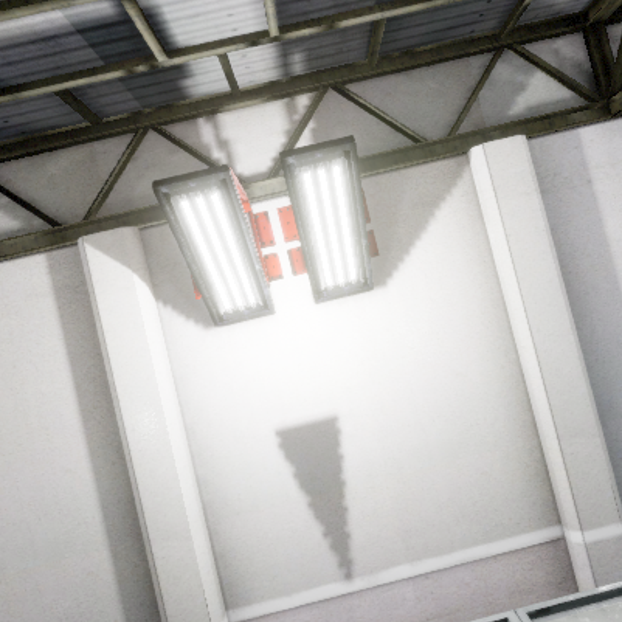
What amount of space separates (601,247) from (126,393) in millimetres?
4954

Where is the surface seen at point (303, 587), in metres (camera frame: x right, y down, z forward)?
(-0.07, 2.71, 5.03)

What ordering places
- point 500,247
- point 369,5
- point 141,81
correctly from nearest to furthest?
point 369,5 → point 141,81 → point 500,247

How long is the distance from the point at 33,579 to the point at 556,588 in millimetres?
5153

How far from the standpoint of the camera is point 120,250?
4.83 metres

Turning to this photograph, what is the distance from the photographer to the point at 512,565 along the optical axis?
16.4 ft

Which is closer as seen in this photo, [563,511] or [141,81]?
[141,81]

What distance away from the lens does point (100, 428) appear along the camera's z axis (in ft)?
16.6

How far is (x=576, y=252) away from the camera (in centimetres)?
499

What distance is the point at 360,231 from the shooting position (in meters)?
4.49

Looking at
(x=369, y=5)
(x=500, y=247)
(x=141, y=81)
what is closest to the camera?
(x=369, y=5)

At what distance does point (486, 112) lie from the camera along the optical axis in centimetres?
505

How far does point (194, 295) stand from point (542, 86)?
13.9ft

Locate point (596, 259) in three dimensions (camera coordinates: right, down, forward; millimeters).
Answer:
(2942, -534, 4985)

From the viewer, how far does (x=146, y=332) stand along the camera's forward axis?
482cm

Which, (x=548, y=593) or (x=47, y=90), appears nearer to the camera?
(x=47, y=90)

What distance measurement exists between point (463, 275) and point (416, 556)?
112 inches

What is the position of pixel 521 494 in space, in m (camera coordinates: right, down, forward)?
(2.12, 1.83, 4.99)

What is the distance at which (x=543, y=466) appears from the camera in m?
4.99

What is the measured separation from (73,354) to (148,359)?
85 cm

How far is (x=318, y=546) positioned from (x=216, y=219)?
333 cm

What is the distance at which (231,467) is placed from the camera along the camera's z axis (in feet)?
16.5

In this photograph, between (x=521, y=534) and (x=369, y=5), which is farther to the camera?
(x=521, y=534)
